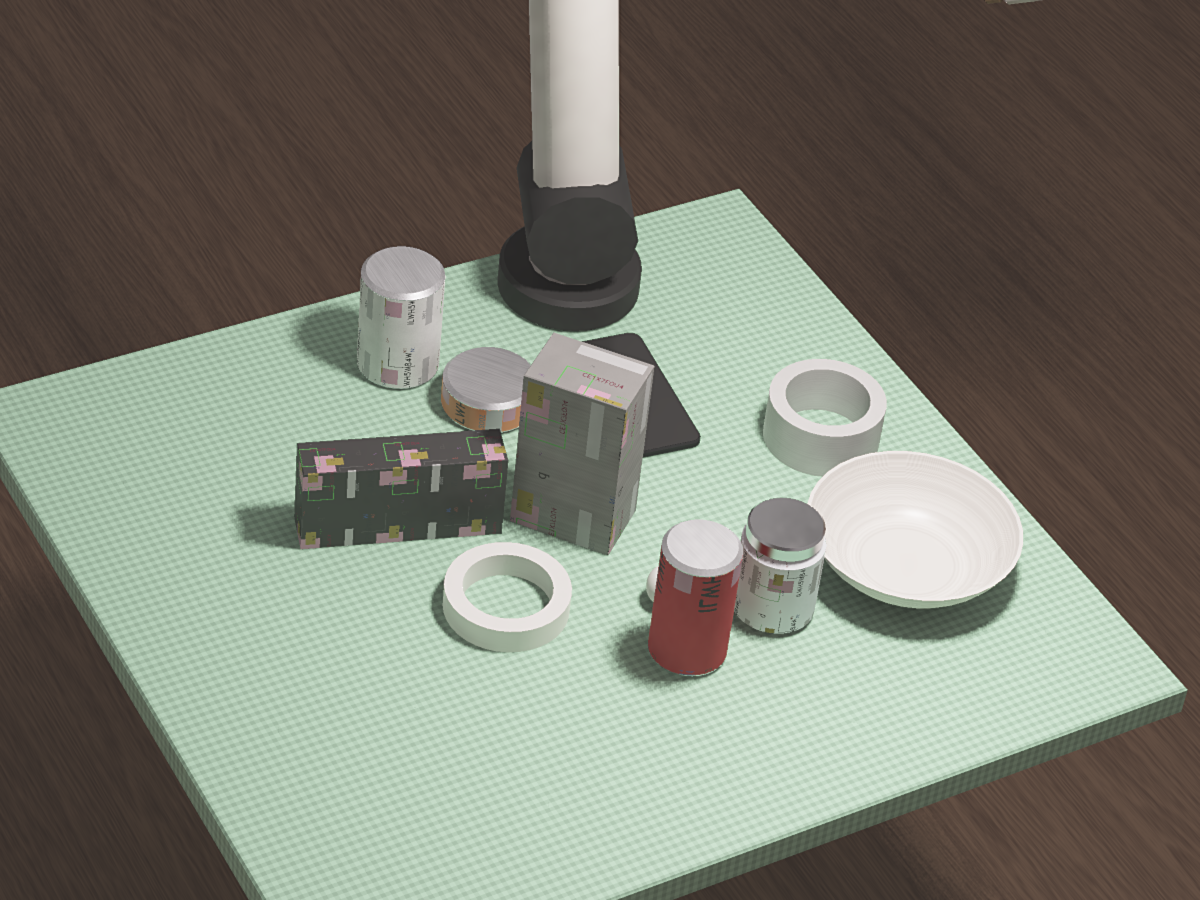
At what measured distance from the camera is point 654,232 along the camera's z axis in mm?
3142

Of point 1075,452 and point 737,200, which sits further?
point 1075,452

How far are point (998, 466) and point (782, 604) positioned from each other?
1299mm

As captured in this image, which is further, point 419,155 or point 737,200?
point 419,155

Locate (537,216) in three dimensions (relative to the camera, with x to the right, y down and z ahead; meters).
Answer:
(-0.056, -0.208, 2.940)

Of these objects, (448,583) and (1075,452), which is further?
(1075,452)

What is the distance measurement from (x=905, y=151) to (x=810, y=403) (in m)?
1.531

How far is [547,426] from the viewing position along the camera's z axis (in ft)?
8.983

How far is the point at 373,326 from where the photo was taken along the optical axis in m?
2.897

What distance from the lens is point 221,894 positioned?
132.71 inches

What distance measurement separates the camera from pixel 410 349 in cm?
290.6

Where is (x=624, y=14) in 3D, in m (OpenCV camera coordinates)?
(0.034, -0.611, 4.618)

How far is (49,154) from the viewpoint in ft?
13.996

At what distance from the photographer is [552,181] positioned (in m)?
2.943

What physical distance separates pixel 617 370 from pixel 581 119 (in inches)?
10.97

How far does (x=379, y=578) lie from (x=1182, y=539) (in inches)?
56.68

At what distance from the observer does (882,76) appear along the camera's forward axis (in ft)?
14.962
